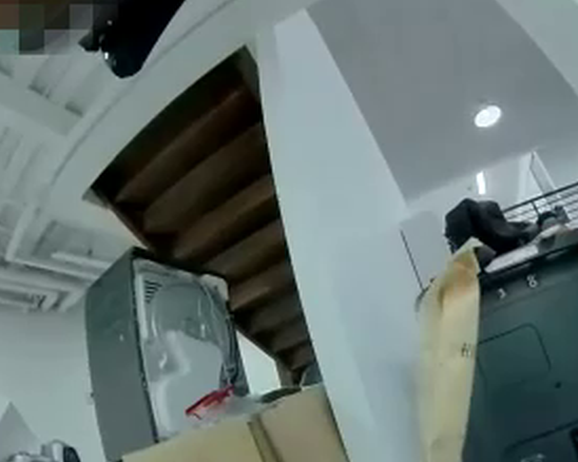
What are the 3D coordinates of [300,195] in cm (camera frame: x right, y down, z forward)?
(3.1, -10.1, 96.0)

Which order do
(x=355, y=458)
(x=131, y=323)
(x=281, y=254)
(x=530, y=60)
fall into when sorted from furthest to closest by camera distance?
1. (x=530, y=60)
2. (x=281, y=254)
3. (x=131, y=323)
4. (x=355, y=458)

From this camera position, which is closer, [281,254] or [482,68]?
[281,254]

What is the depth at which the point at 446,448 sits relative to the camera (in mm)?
75

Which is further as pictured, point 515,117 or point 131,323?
point 515,117

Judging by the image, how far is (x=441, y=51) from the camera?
178.99 inches

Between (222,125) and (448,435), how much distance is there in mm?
2030

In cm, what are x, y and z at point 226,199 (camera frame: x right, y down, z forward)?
(-40.4, -20.7, 227.0)

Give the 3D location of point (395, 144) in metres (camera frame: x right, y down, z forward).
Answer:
(1.836, -1.655, 5.821)

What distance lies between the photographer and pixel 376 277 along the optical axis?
3.826ft

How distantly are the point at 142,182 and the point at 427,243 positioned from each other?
187.0cm

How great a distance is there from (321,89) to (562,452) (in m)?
1.921

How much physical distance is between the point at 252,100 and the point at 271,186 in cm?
50.6

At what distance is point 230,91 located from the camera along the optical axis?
5.983 feet

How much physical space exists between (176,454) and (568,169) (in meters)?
7.218

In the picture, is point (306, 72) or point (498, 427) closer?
point (498, 427)

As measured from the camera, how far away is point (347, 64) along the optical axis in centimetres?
492.1

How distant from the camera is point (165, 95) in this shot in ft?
5.549

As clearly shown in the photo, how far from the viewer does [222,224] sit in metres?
2.223

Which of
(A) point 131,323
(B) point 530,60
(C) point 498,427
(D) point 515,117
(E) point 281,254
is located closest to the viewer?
(C) point 498,427

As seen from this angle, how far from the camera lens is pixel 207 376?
140.2cm

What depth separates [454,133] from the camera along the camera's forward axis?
5.529 metres

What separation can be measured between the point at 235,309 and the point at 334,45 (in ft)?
13.294
